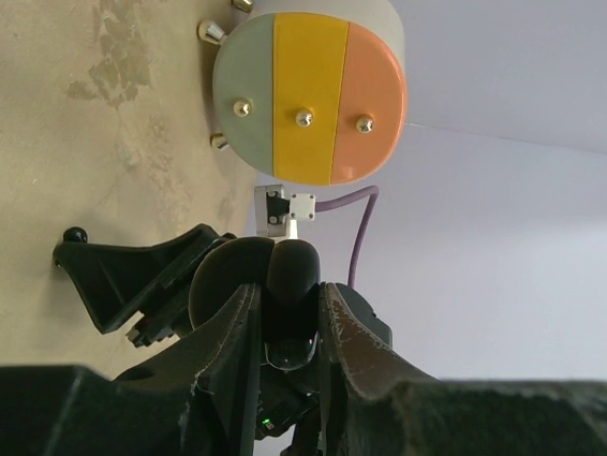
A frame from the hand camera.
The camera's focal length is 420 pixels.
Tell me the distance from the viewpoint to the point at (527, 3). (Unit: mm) 570 mm
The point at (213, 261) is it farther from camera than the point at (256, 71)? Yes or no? No
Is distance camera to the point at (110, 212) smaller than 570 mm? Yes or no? Yes
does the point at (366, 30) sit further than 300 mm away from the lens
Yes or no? Yes
